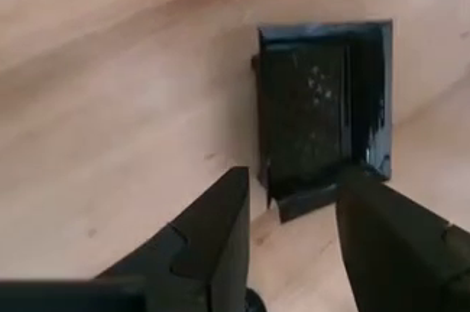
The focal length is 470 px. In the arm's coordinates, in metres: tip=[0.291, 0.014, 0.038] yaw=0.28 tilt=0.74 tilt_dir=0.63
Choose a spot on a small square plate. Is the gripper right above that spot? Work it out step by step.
Small square plate: pixel (323, 113)
Going straight down, the gripper lands at: (194, 160)
Gap right in the image ≈ 0.046 m
Gap up in the image ≈ 0.011 m
Image right, in the arm's axes = (cos(yaw), sin(yaw)) = (cos(0.28), sin(0.28)) = (0.961, 0.276)
Image up, in the arm's axes = (-sin(yaw), cos(yaw)) = (-0.276, 0.961)
Move = gap right × image right + gap up × image up = 0.046 × (0.961, 0.276) + 0.011 × (-0.276, 0.961) = (0.041, 0.023) m
Goal = tip + move = (0.291, 0.014) + (0.041, 0.023) = (0.332, 0.037) m
Length of the move = √(0.041² + 0.023²) = 0.047 m
Lined up (within 0.02 m)? 0.047 ≥ 0.02, so no
